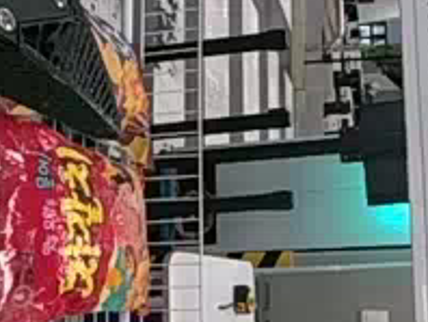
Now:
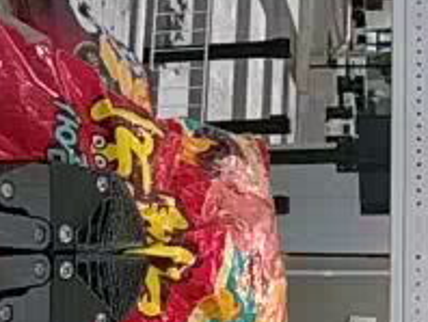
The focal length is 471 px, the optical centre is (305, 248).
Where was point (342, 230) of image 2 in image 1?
[349, 222]
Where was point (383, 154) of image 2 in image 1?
[388, 142]
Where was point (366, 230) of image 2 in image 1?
[374, 221]
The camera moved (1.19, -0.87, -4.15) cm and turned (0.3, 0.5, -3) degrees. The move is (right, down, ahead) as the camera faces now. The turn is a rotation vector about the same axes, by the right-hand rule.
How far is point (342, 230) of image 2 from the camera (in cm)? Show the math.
In image 1: (349, 222)
Lens distortion: small
With the camera's turn undone = (349, 222) rotated by (-0.3, -0.5, 3) degrees = (346, 227)
Parallax in x = 346 - 342 = 4 px, too small to triangulate
Depth ≈ 203.9 cm
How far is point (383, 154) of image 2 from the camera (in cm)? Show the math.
In image 1: (388, 142)
Lens distortion: small
With the camera's turn undone = (388, 142) rotated by (-0.3, -0.5, 3) degrees = (389, 149)
Parallax in x = 389 - 383 = 6 px, too small to triangulate
Depth ≈ 148.4 cm
